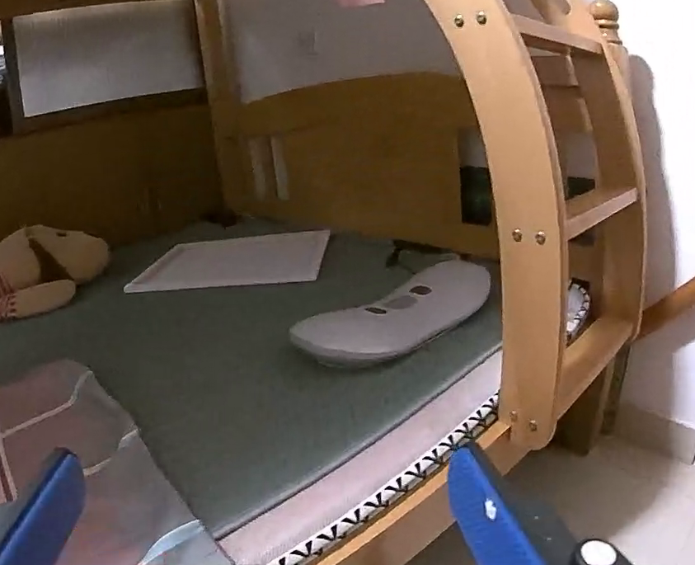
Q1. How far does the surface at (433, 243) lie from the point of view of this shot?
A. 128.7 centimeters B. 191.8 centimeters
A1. A

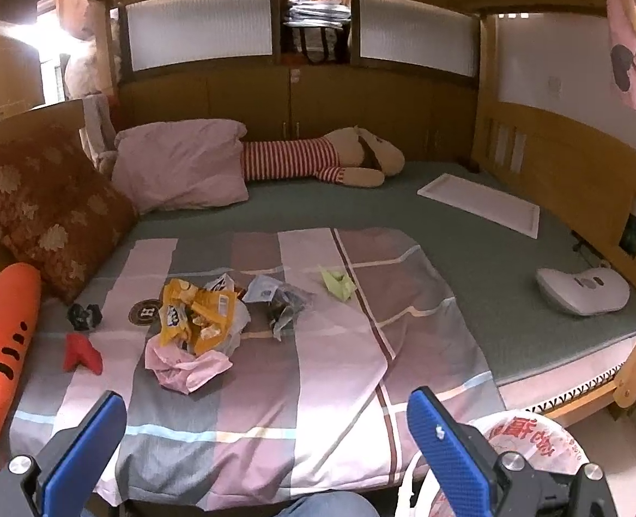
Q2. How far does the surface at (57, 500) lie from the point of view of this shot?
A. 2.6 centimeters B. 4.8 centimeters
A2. B

